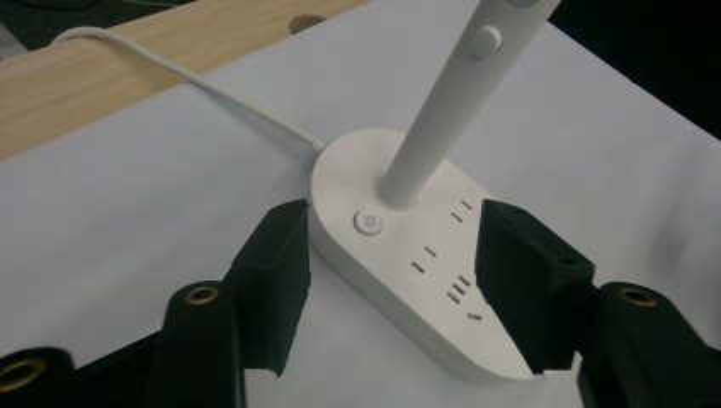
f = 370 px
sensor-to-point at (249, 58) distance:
28.4 cm
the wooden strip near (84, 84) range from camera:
26.3 cm
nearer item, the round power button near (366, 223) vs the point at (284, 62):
the round power button near (366, 223)
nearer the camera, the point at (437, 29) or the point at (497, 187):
the point at (497, 187)
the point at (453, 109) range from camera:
14.9 cm
